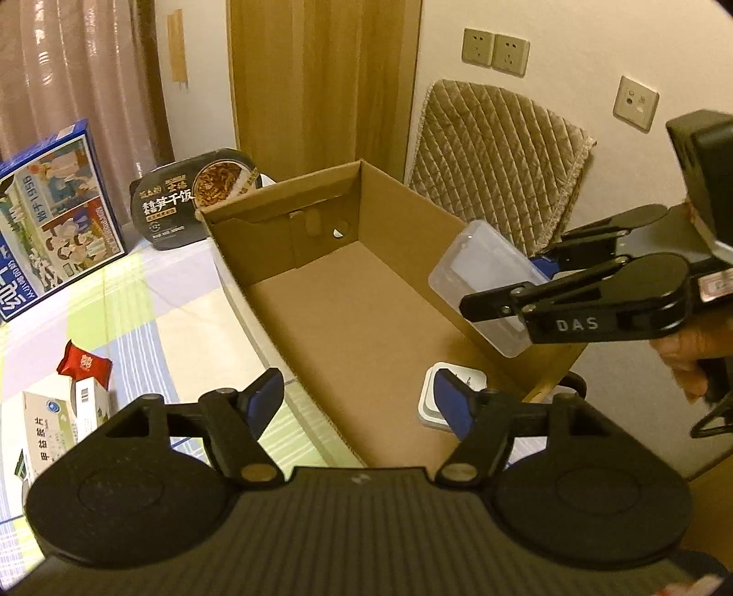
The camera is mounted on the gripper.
Depth-wise, the spot at pixel (x=156, y=228) exceeds the red snack packet located at (x=84, y=366) by 0.160 m.
In this photo, of the black meal tray located at (x=193, y=199) and the spot at pixel (x=377, y=189), the more distant one is the black meal tray located at (x=193, y=199).
The estimated depth of the bench located at (x=137, y=293) from the camera is 0.390 m.
Along the camera's viewing axis, the open cardboard box located at (x=366, y=321) is 0.380 m out.
Seen from the camera, the spot at pixel (x=563, y=173) lies at a depth of 0.546 m.
